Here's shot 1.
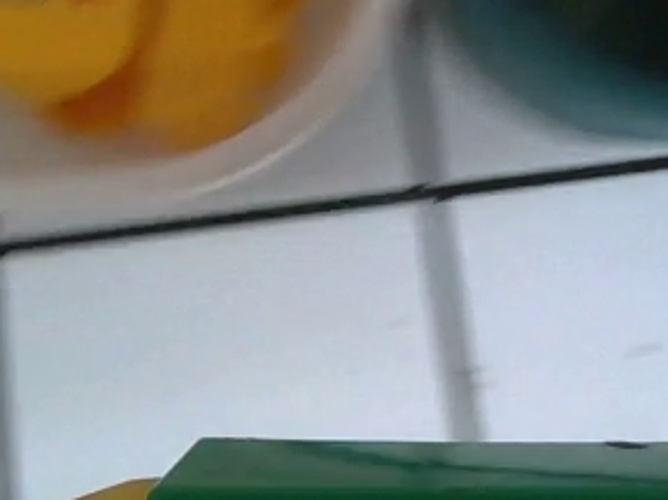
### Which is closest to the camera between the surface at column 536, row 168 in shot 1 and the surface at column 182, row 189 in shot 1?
It's the surface at column 182, row 189 in shot 1.

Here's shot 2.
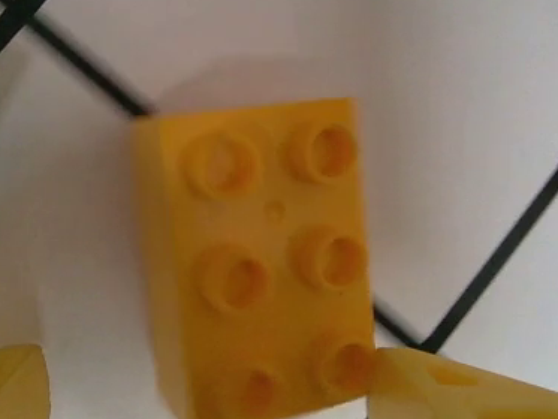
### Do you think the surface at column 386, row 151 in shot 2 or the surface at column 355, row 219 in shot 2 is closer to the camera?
The surface at column 355, row 219 in shot 2 is closer to the camera.

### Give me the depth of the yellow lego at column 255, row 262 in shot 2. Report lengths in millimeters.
Looks like 89 millimeters.

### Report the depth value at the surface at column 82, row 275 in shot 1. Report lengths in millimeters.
The camera is 213 millimeters from the surface at column 82, row 275 in shot 1.

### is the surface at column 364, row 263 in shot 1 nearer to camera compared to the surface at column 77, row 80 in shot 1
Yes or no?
No.

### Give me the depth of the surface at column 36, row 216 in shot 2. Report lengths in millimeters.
Around 97 millimeters.

